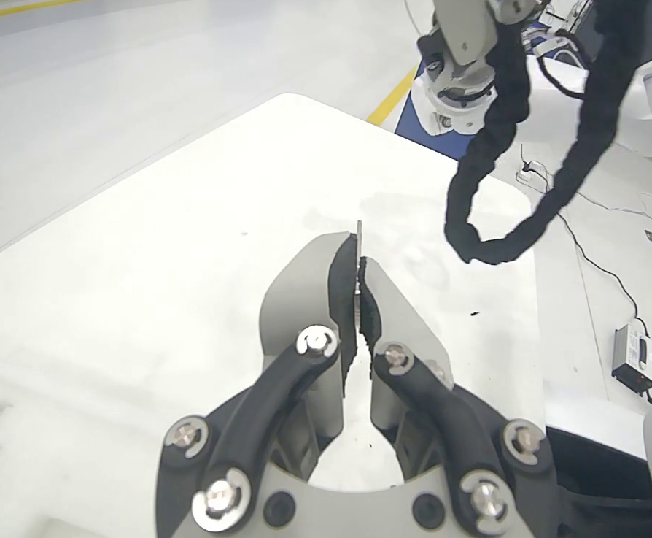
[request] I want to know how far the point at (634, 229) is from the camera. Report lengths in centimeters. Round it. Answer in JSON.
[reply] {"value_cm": 215}
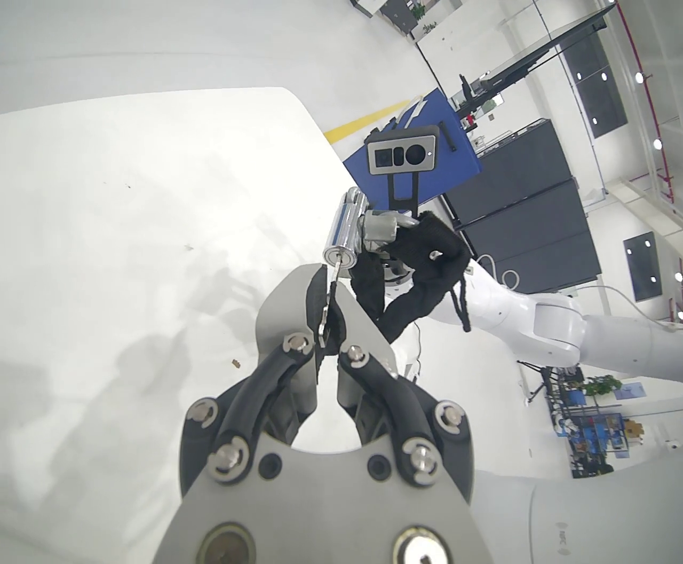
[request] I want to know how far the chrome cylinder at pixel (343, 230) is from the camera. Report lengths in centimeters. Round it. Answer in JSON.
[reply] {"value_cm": 15}
